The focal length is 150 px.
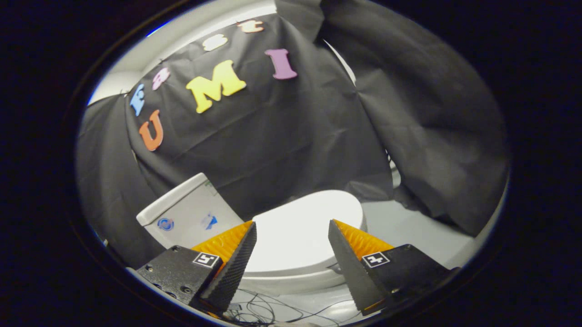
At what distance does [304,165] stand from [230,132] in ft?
2.00

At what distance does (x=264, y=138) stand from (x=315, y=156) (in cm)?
39.6

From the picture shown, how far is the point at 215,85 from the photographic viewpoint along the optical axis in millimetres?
756

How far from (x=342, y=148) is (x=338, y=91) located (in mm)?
467

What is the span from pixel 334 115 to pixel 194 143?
103.8cm

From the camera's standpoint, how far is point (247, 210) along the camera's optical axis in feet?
3.79

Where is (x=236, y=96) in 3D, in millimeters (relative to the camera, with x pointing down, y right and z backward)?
(-536, -399, -826)

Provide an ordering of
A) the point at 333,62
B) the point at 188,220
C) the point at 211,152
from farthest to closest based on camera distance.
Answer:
the point at 211,152, the point at 333,62, the point at 188,220

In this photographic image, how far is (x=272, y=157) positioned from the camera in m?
1.04

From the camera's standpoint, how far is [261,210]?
118.1 cm

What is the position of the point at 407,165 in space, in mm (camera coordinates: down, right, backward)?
(-3, 627, -637)

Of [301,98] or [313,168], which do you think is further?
[313,168]

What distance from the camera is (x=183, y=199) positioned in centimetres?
36.7

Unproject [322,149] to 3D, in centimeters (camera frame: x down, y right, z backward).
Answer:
(-13.6, 19.7, -103.9)

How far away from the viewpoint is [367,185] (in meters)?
1.03

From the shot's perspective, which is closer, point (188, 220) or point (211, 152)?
point (188, 220)

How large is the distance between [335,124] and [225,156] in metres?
0.82

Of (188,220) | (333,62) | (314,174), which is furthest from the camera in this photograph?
(314,174)

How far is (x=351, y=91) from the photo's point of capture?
802mm

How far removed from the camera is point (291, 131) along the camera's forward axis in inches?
39.04

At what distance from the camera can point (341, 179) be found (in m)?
1.09

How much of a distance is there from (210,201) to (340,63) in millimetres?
1169

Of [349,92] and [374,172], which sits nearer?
[349,92]
